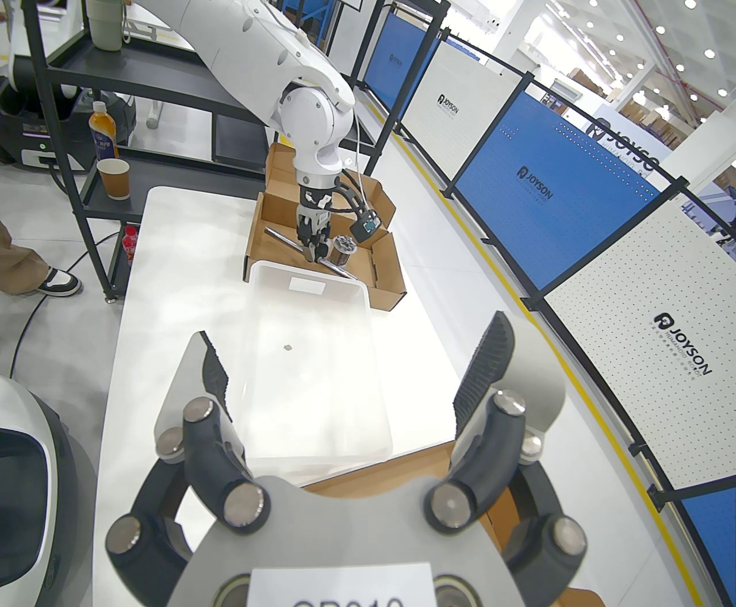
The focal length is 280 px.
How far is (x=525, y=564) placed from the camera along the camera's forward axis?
56 mm

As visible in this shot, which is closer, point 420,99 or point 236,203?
point 236,203

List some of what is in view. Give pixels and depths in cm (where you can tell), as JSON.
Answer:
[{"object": "black rack", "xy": [68, 114], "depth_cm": 95.2}, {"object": "clear tray", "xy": [311, 344]}]

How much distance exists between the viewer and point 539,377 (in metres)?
0.076

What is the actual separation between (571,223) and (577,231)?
0.066 m

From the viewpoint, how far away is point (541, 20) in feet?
10.378

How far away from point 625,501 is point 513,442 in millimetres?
1965

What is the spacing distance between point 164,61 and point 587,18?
4.965 meters

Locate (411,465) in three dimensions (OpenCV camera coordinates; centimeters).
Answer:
(8.0, 25.3, 41.7)

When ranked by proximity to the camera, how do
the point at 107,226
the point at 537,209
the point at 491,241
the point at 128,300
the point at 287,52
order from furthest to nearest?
the point at 491,241 > the point at 537,209 > the point at 107,226 > the point at 128,300 > the point at 287,52

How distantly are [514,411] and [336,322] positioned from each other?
457 millimetres

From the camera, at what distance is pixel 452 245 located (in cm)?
206.9

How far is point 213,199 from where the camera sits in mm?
586

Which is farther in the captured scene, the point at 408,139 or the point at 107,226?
the point at 408,139

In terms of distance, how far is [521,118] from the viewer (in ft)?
6.325

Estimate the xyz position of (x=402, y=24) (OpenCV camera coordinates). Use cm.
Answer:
(47.7, -299.8, 280.3)

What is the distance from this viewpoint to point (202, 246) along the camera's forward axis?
0.501 m

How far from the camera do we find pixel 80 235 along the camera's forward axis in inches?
45.52
